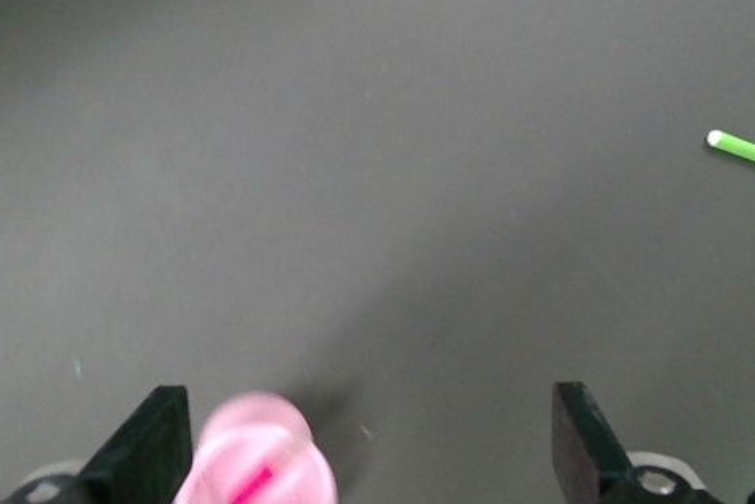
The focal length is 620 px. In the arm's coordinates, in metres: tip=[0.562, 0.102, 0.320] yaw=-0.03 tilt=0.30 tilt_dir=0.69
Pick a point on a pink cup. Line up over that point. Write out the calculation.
Pink cup: pixel (255, 501)
Where the gripper would land: (306, 317)
Error right in the image ≈ -0.036 m
Error up in the image ≈ -0.119 m
Image right, in the arm's axes = (cos(yaw), sin(yaw)) = (cos(-0.03), sin(-0.03)) = (1.000, -0.030)
Image up, in the arm's axes = (-sin(yaw), cos(yaw)) = (0.030, 1.000)
Move = error right × image right + error up × image up = -0.036 × (1.000, -0.030) + (-0.119) × (0.030, 1.000) = (-0.040, -0.118) m
Goal = tip + move = (0.562, 0.102) + (-0.040, -0.118) = (0.522, -0.016) m
Length of the move = √((-0.040)² + (-0.118)²) = 0.125 m
Lined up to begin with (within 0.02 m)? 0.125 ≥ 0.02, so no
